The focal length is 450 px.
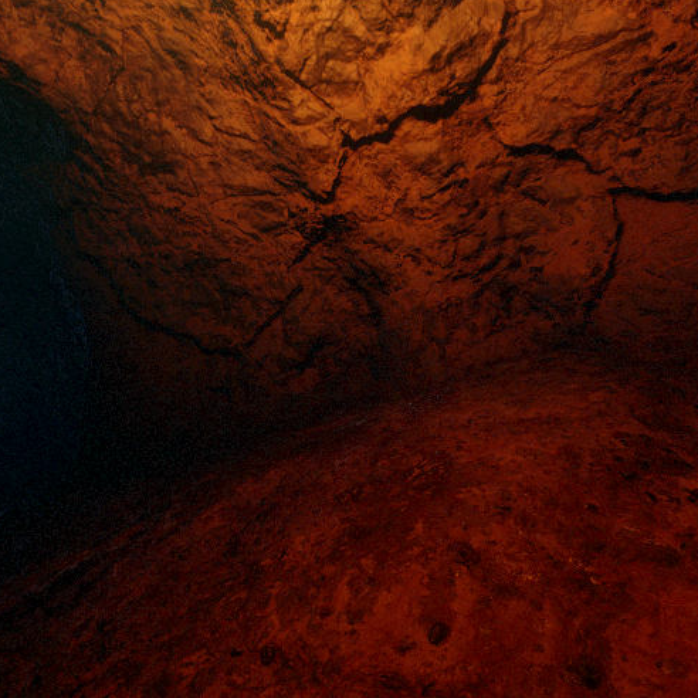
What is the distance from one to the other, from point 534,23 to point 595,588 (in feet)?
12.0

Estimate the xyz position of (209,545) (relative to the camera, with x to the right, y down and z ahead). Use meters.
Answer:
(-0.81, 1.13, 2.61)

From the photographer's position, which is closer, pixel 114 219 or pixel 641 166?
pixel 641 166

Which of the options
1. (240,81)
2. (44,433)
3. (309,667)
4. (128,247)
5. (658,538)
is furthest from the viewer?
(44,433)

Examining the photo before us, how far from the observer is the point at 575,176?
3.67 m

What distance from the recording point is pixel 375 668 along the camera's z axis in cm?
156

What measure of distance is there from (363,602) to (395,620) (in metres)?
0.15

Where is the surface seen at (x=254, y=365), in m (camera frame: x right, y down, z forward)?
(-0.98, 0.16, 4.63)

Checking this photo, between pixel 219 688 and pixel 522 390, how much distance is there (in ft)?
7.91

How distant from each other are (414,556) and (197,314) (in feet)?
12.1

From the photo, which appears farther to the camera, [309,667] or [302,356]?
[302,356]

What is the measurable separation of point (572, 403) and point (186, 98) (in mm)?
4098

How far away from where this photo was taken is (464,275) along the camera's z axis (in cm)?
404

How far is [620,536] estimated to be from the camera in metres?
1.87

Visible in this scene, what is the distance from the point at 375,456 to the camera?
295cm

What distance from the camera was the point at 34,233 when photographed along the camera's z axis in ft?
18.5

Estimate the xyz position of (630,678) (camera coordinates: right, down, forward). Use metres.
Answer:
(0.78, 0.91, 1.34)

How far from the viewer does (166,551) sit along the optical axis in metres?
2.61

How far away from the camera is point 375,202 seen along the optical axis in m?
4.02

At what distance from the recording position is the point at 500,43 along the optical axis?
11.3 ft

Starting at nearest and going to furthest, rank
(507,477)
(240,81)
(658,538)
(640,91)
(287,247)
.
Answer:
1. (658,538)
2. (507,477)
3. (640,91)
4. (240,81)
5. (287,247)

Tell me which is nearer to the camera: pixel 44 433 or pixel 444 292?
pixel 444 292

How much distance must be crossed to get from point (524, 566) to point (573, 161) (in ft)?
10.4
